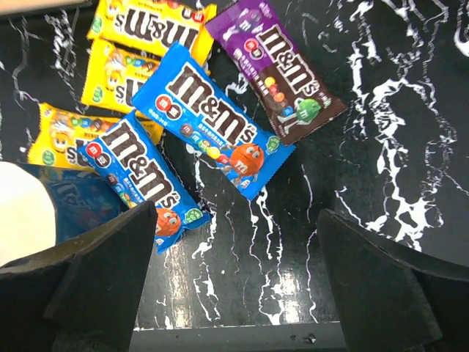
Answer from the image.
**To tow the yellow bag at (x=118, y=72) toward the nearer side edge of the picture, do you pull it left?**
Yes

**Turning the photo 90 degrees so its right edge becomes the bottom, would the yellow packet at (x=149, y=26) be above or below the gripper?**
Above

